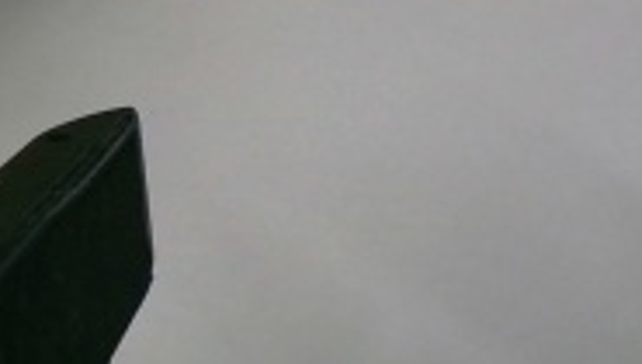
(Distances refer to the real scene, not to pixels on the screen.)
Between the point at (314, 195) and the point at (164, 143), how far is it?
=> About 44 mm.
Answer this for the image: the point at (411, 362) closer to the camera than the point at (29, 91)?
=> Yep.
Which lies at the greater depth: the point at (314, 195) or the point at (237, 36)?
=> The point at (237, 36).
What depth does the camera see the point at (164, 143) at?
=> About 195 mm.
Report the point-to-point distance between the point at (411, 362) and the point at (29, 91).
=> About 132 mm.
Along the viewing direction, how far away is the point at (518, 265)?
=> About 159 mm.
